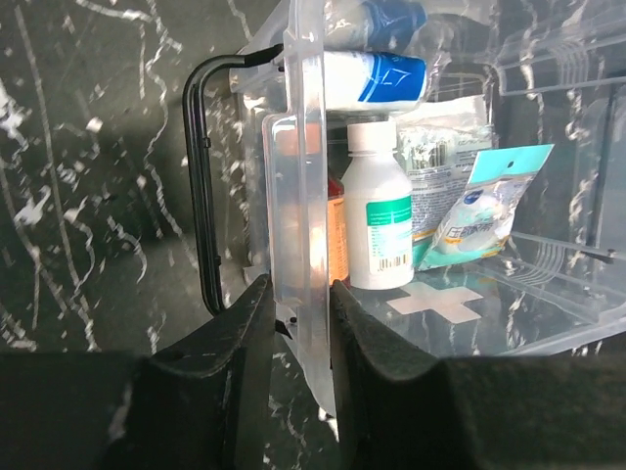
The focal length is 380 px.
Query: closer one? the spot at pixel column 323, row 224 / the spot at pixel column 483, row 68
Result: The spot at pixel column 323, row 224
Query: How far is the spot at pixel column 483, row 68 away from the spot at pixel column 99, row 333? Roughly is fine.
Result: About 12in
Query: From the viewpoint of this shot, is the spot at pixel column 242, row 185 under 4.1in away?
Result: No
Query: what is distance of the spot at pixel column 29, row 96 to the camera
Roughly is fine.
Result: About 7in
